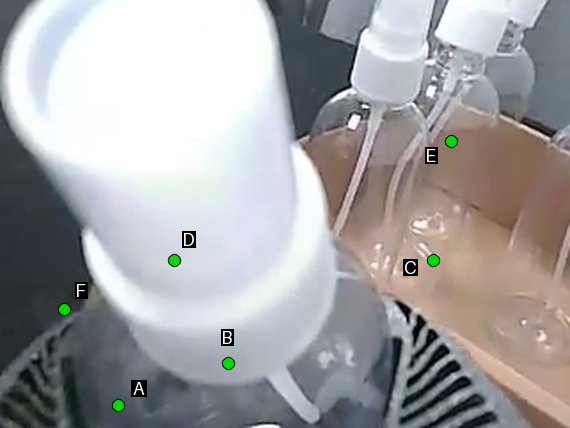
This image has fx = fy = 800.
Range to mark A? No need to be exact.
11 cm
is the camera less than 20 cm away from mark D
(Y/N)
Y
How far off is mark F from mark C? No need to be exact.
15 cm
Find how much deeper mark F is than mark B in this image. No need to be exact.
21 cm
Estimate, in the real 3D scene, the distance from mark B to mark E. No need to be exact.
23 cm
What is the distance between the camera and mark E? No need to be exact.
31 cm
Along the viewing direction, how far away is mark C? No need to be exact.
35 cm
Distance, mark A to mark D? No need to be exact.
4 cm
